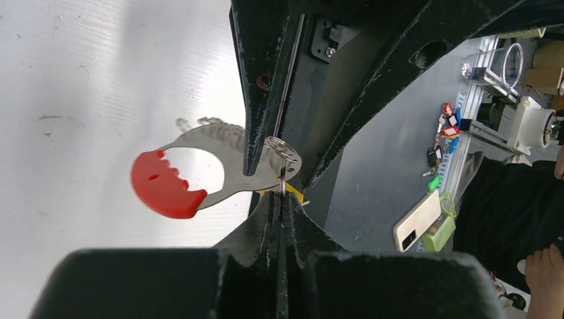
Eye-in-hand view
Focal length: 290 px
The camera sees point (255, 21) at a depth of 0.08 meters.
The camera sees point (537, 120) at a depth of 0.81 meters.
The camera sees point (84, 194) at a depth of 0.30 meters.
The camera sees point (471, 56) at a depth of 0.67 meters.
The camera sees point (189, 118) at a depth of 0.34 meters.
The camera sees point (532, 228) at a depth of 0.82 meters.
